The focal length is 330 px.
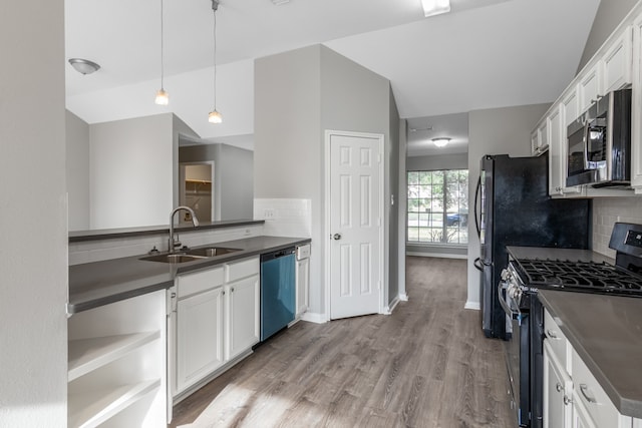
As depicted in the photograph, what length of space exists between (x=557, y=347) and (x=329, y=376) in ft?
5.21

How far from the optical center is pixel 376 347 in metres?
2.97

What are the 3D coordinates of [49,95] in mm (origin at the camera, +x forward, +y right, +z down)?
(1211, -991, -432)

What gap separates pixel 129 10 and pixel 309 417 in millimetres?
3599

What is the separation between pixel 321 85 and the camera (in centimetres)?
355

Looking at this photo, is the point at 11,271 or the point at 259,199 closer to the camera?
the point at 11,271

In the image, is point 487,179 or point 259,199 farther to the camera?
point 259,199

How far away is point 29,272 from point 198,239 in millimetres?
1751

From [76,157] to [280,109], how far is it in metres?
4.25

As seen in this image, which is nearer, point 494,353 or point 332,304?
point 494,353

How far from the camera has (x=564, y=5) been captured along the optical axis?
9.30ft

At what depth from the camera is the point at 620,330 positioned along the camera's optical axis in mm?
1065

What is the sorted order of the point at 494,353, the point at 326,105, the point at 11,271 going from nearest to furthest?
the point at 11,271 → the point at 494,353 → the point at 326,105

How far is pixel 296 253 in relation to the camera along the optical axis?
3.35 metres

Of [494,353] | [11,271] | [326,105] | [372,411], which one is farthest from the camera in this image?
[326,105]

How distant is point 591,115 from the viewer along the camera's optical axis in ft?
5.35

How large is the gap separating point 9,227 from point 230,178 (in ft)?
18.1

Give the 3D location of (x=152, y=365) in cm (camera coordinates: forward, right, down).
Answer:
(168, -85, 77)

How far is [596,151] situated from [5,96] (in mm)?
2339

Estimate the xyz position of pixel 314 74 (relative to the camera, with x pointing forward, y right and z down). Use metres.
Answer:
(3.57, -0.07, -1.50)

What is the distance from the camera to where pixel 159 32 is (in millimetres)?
3371

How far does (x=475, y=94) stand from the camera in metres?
3.87

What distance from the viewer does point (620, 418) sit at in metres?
0.73
